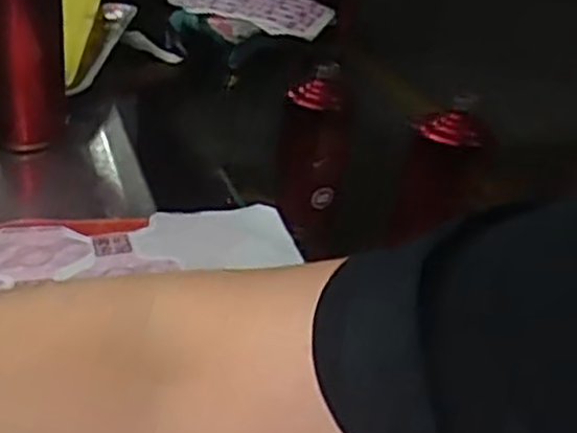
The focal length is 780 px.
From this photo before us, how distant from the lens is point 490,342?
25.0 cm

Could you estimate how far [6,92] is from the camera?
2.447 feet

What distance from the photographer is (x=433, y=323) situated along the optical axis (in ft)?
0.842

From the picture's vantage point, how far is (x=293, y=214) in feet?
3.272

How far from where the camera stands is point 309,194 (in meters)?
0.979

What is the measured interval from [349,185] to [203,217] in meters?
0.344

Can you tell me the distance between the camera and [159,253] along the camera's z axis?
1.964 ft

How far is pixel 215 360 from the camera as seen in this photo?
305mm

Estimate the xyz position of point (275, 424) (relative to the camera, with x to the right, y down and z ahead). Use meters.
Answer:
(-0.006, 0.080, 0.299)

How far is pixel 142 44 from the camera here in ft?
3.832

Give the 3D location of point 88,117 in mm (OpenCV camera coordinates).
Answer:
(-221, -109, 845)

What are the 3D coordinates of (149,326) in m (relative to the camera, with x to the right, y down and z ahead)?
(-0.058, 0.046, 0.319)

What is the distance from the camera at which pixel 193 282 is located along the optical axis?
1.077ft
